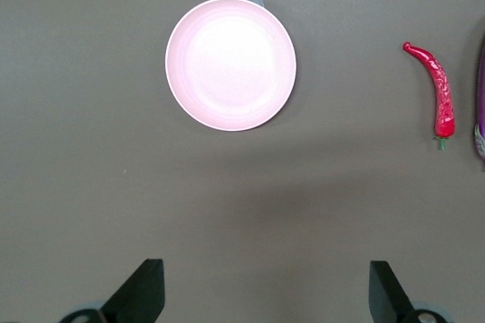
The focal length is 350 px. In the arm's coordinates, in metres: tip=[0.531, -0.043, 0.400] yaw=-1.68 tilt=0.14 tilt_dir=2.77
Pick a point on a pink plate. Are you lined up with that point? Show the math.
Pink plate: at (230, 54)
Where the gripper would land: (292, 119)
Offset right in the image ≈ -0.092 m
Offset up in the image ≈ 0.106 m
Image right, in the arm's axes = (cos(yaw), sin(yaw)) = (cos(-1.68), sin(-1.68)) = (-0.109, -0.994)
Image up, in the arm's axes = (-sin(yaw), cos(yaw)) = (0.994, -0.109)
Move = offset right × image right + offset up × image up = -0.092 × (-0.109, -0.994) + 0.106 × (0.994, -0.109) = (0.115, 0.080) m
Goal = tip + move = (0.531, -0.043) + (0.115, 0.080) = (0.646, 0.037) m
Length of the move = √(0.115² + 0.080²) = 0.140 m
Lined up (within 0.02 m)? 0.140 ≥ 0.02, so no
